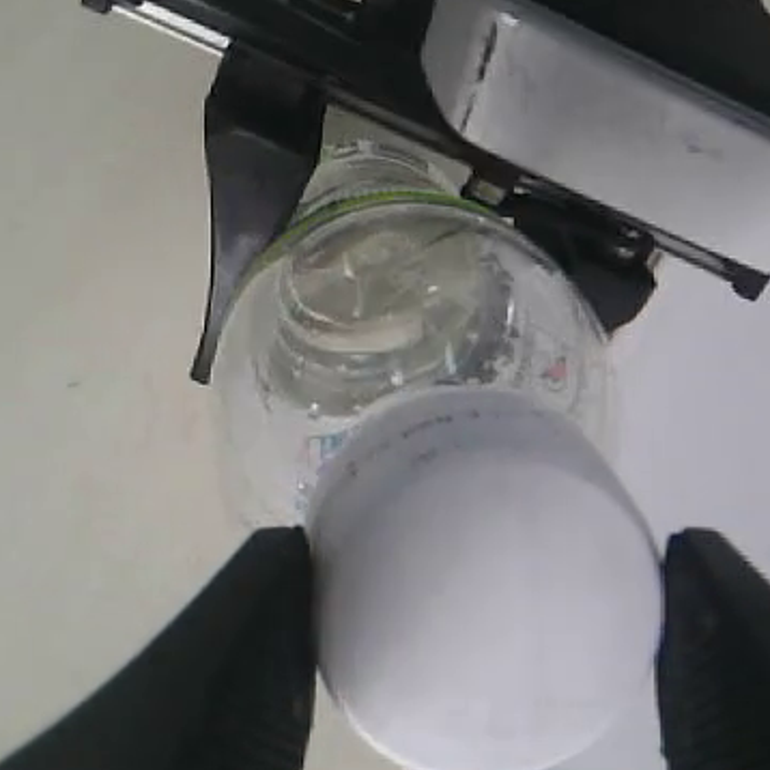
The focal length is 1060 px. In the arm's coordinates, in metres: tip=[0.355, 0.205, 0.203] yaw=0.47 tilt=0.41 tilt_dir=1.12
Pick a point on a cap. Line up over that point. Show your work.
Cap: pixel (480, 624)
Going straight down, the gripper lands at: (233, 341)
Gap right in the image ≈ -0.010 m (measured in the arm's xy plane; from this camera angle, the point appears right of the landing spot)
Gap up in the image ≈ 0.009 m (measured in the arm's xy plane; from this camera angle, the point appears below the landing spot)
Image right, in the arm's axes = (cos(yaw), sin(yaw)) = (cos(0.47), sin(0.47)) = (0.892, 0.453)
Image up, in the arm's axes = (-sin(yaw), cos(yaw)) = (-0.453, 0.892)
Move = gap right × image right + gap up × image up = -0.010 × (0.892, 0.453) + 0.009 × (-0.453, 0.892) = (-0.013, 0.003) m
Goal = tip + move = (0.355, 0.205) + (-0.013, 0.003) = (0.342, 0.208) m
Distance to move = √((-0.013)² + 0.003²) = 0.013 m
Already lined up (within 0.02 m)? 0.013 < 0.02, so yes
